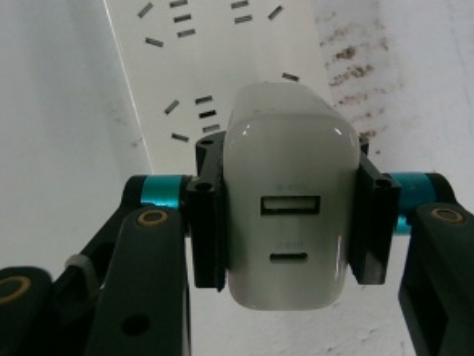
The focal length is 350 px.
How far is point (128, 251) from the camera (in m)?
0.065
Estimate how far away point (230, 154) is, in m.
0.084
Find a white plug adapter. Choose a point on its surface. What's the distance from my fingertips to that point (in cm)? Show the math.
Where the fingertips would meet: pixel (271, 182), depth ≈ 11.2 cm
White plug adapter: pixel (290, 149), depth ≈ 8.3 cm
Ahead = object depth − fingertip depth = 8.3 − 11.2 = -2.9 cm
Right of the fingertips ≈ 0.2 cm
Down from the fingertips ≈ -0.9 cm
Total distance = √(ahead² + right² + down²) = √((-2.9)² + 0.2² + (-0.9)²) = 3.0 cm
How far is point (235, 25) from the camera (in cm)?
15.1
